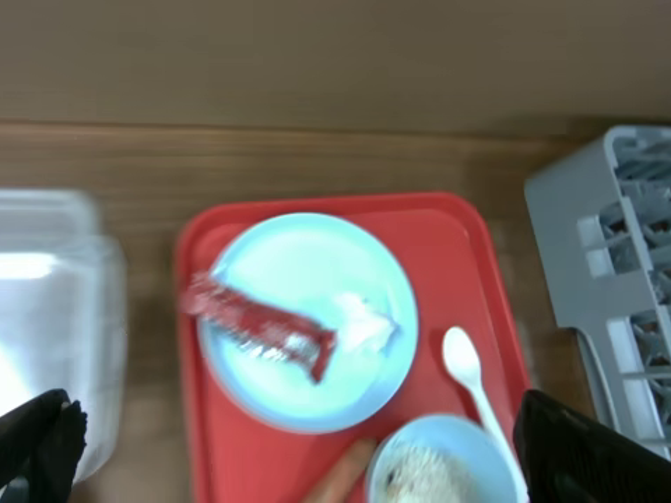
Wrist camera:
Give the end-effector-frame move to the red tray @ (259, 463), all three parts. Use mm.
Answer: left 31, down 238 and forward 180
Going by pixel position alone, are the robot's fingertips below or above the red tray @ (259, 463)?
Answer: above
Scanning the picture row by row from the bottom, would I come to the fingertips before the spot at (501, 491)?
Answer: no
